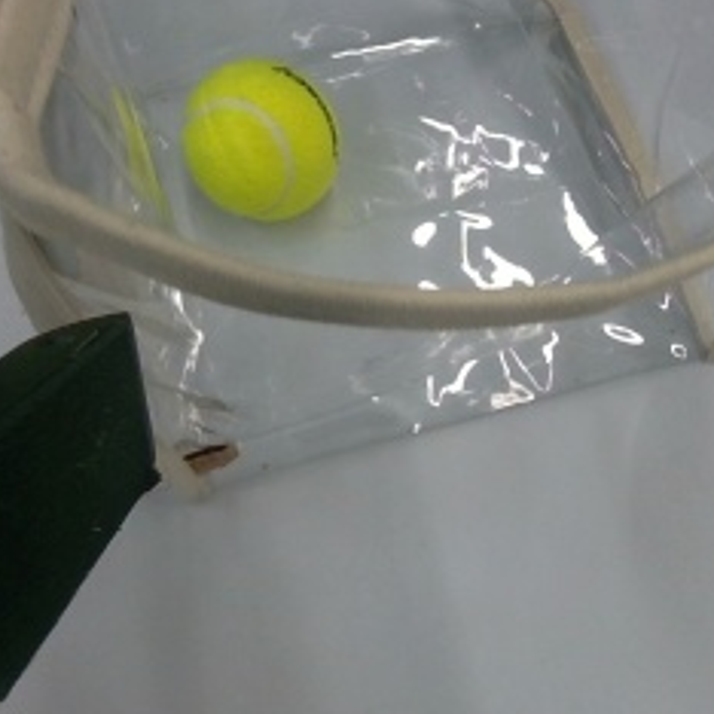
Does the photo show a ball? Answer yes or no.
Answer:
Yes.
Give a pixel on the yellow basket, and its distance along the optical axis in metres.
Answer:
There isn't a yellow basket in this view.
